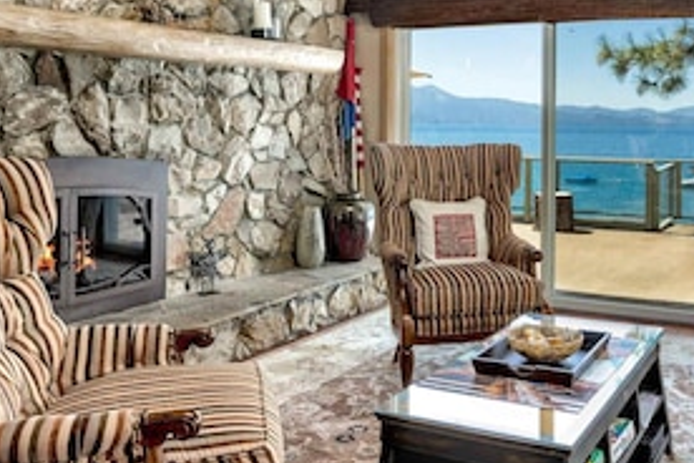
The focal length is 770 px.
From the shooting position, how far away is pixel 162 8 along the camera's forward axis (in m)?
4.22

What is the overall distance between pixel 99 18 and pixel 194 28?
82 cm

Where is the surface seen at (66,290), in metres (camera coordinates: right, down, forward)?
(-1.21, 0.23, 3.84)

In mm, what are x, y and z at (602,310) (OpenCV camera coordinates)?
(1600, 497, 4747)

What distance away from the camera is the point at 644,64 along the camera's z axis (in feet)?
14.5

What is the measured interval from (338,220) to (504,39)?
164 cm

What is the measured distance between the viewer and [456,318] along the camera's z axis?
3558 mm

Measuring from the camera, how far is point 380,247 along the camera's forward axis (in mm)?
3851

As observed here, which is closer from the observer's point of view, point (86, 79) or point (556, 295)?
point (86, 79)

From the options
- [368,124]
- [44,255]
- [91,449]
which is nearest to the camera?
[91,449]

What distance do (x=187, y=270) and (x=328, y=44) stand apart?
1836mm

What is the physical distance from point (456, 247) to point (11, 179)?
225 cm

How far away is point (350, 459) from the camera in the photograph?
2954 millimetres

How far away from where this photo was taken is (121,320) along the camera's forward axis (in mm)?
3974

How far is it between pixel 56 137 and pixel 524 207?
2811mm

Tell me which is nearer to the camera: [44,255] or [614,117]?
[44,255]

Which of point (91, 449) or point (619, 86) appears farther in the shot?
point (619, 86)

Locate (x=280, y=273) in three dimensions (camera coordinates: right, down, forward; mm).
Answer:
(-373, 229, 4994)

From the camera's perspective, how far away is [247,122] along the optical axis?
4.81 m

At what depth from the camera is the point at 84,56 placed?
3.91 metres

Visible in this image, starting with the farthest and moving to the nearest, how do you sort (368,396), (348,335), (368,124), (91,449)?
(368,124), (348,335), (368,396), (91,449)

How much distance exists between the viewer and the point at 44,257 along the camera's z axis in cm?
242

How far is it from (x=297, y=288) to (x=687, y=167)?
240 cm
